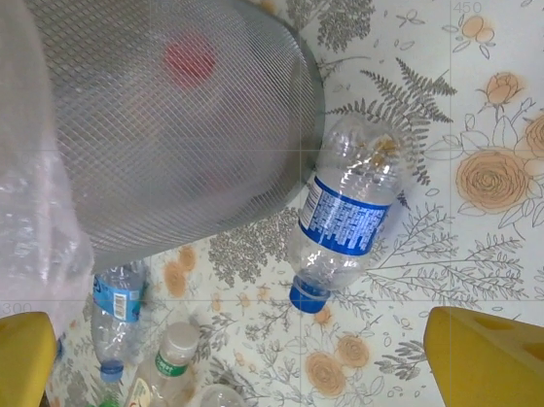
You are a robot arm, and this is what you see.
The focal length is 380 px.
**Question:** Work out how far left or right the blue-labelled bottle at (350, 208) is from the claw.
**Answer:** Estimate: 7.6 cm to the right.

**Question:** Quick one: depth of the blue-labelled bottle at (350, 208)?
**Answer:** The blue-labelled bottle at (350, 208) sits about 25.1 cm away.

